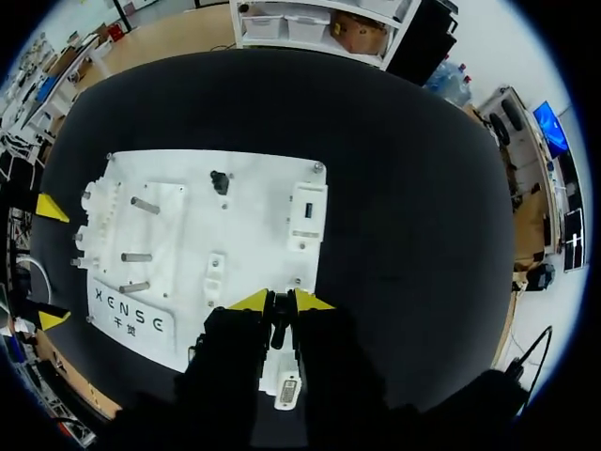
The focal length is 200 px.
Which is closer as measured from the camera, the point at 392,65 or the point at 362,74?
the point at 362,74

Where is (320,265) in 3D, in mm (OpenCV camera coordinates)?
(29, 43, 184)

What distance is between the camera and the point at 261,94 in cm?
21.6

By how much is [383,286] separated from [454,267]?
12.4 cm

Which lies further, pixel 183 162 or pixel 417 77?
pixel 417 77

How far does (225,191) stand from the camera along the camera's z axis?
16.6 cm

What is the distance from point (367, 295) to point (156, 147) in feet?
0.980

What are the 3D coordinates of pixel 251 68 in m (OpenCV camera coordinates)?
(-0.057, -0.225, 0.227)

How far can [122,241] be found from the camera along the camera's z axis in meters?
0.168

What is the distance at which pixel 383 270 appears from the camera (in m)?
0.188

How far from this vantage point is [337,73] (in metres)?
0.231

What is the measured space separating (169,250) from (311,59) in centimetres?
32.7

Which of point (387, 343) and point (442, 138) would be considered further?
point (442, 138)

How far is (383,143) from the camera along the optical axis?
0.213 meters

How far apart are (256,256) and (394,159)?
194mm

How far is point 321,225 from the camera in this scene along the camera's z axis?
15.9 centimetres

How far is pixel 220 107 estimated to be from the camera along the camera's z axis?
21.0 cm

